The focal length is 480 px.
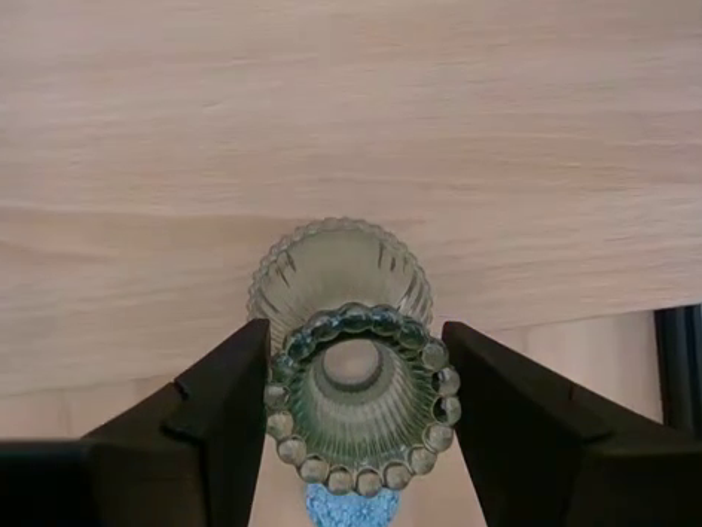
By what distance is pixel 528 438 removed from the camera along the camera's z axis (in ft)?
0.238

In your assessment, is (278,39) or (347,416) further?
(278,39)

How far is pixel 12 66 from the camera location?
178mm

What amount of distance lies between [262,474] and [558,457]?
1.029 feet

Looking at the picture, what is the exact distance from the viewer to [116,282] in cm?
18.6

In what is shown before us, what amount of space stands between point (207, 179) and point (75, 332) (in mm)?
81

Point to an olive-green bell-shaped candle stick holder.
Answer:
[347,346]

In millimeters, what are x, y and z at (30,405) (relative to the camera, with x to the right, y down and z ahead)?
(-226, 100, 322)

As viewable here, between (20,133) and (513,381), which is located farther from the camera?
(20,133)

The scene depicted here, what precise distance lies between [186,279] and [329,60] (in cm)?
10.4

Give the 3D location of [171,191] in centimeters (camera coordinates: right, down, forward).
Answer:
(-7.1, -2.9, 18.7)

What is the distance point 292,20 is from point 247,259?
0.318ft

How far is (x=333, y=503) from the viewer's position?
0.323m

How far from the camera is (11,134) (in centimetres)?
17.9

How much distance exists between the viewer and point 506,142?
7.96 inches

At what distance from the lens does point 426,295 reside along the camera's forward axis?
0.118m

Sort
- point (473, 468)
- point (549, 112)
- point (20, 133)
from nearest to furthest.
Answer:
point (473, 468), point (20, 133), point (549, 112)

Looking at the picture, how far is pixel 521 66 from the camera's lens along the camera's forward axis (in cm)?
20.1
